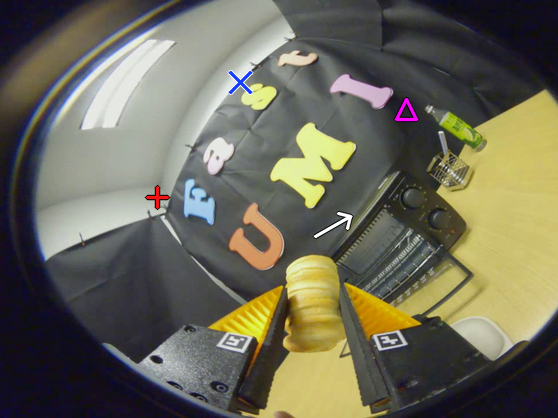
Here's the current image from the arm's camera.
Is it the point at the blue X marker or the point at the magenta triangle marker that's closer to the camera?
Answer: The point at the magenta triangle marker
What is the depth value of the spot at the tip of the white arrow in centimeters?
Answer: ~63.9 centimeters
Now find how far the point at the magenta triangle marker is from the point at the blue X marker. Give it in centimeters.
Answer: ~101.0 centimeters
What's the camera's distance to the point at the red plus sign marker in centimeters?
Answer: ~125.4 centimeters
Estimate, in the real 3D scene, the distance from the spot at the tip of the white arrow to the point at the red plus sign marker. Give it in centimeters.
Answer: ~139.3 centimeters
